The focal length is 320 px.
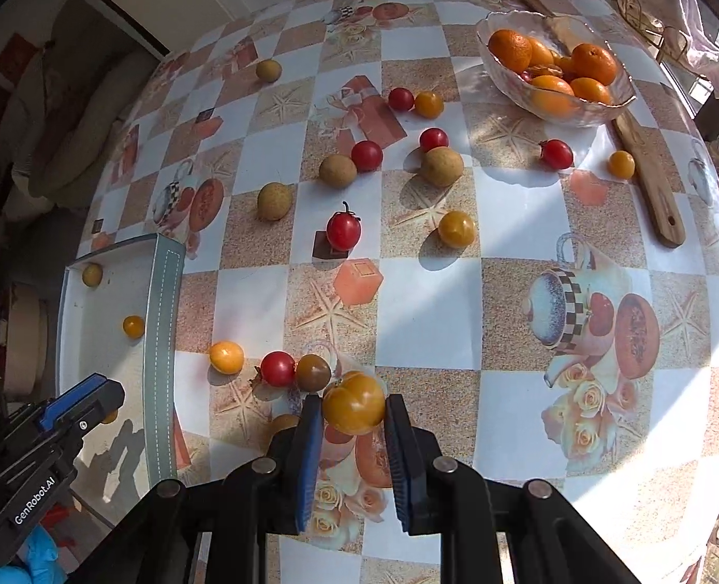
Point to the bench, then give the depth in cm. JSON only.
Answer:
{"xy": [427, 313], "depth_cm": 18.4}

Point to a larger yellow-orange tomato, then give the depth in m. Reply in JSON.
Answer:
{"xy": [354, 402], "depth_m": 0.107}

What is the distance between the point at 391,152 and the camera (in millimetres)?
214

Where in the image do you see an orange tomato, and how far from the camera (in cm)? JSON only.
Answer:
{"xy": [226, 357], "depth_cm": 19.4}

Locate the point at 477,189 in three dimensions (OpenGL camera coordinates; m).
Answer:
(0.077, 0.068, -0.191)

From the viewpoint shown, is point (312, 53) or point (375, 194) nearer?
point (375, 194)

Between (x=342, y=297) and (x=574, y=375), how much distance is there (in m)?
0.152

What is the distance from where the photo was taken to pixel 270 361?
0.185m

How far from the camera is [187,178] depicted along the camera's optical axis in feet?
0.895

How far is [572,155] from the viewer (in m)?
0.163

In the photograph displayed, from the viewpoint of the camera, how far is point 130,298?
258mm

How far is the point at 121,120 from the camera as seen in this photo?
716 mm

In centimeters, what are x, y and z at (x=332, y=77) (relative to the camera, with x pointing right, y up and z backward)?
(-2.3, 20.3, -24.9)

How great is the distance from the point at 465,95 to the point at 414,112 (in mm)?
46

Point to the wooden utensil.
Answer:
(647,178)

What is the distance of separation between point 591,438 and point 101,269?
478mm

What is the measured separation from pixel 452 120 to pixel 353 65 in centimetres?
11.9

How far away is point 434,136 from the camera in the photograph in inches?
7.45

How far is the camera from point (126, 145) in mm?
337

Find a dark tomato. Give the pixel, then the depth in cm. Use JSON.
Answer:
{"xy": [313, 372], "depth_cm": 17.6}

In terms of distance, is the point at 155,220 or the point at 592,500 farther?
the point at 155,220

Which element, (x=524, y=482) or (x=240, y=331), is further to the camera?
(x=240, y=331)

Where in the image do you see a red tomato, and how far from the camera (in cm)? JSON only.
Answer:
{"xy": [278, 368], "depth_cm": 18.2}
